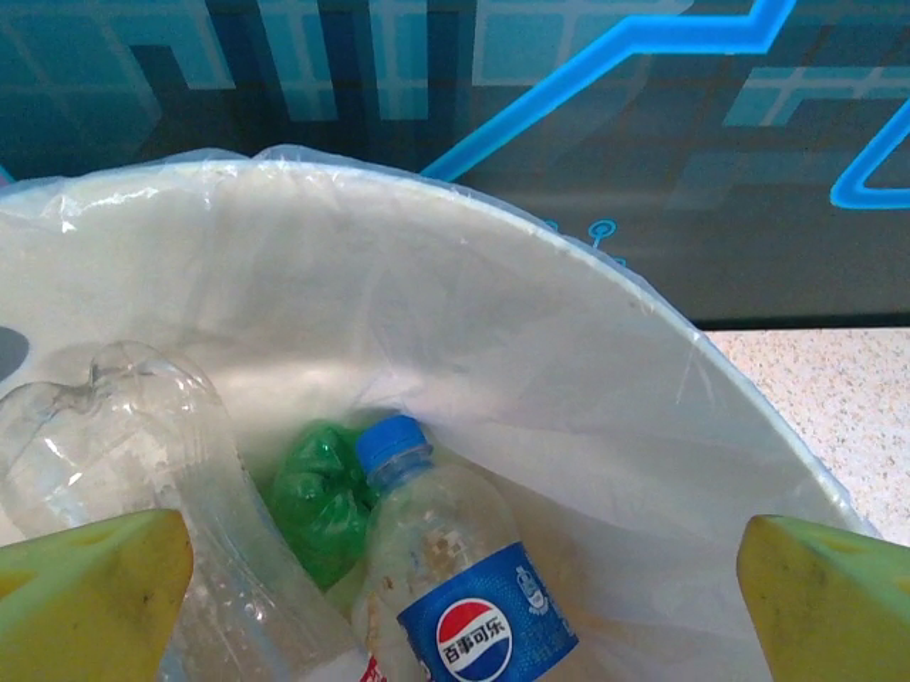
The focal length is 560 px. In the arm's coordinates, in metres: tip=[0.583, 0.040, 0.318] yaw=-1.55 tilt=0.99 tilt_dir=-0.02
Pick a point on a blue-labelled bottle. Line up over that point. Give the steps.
Blue-labelled bottle: at (477, 613)
Spot straight below the gripper: (443, 599)
Gap right in the image ≈ 0.011 m
Gap up in the image ≈ -0.004 m
Image right, in the arm's axes = (cos(yaw), sin(yaw)) = (cos(-1.55), sin(-1.55)) = (0.021, -1.000)
Image up, in the arm's axes = (-sin(yaw), cos(yaw)) = (1.000, 0.021)
Move = gap right * image right + gap up * image up = 0.011 * (0.021, -1.000) + (-0.004) * (1.000, 0.021) = (-0.004, -0.011) m
Goal = tip + move = (0.583, 0.040) + (-0.004, -0.011) = (0.579, 0.029) m
Distance to move = sqrt((-0.004)^2 + (-0.011)^2) = 0.012 m
Lined up before moving (within 0.02 m)? 0.012 < 0.02, so yes
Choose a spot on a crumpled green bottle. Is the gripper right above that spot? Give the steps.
Crumpled green bottle: at (316, 498)
Spot straight below the gripper: (443, 599)
Gap right in the image ≈ -0.055 m
Gap up in the image ≈ 0.041 m
Image right, in the arm's axes = (cos(yaw), sin(yaw)) = (cos(-1.55), sin(-1.55)) = (0.021, -1.000)
Image up, in the arm's axes = (-sin(yaw), cos(yaw)) = (1.000, 0.021)
Move = gap right * image right + gap up * image up = -0.055 * (0.021, -1.000) + 0.041 * (1.000, 0.021) = (0.040, 0.056) m
Goal = tip + move = (0.583, 0.040) + (0.040, 0.056) = (0.623, 0.096) m
Distance to move = sqrt(0.040^2 + 0.056^2) = 0.069 m
Lined up (within 0.02 m)? 0.069 >= 0.02, so no
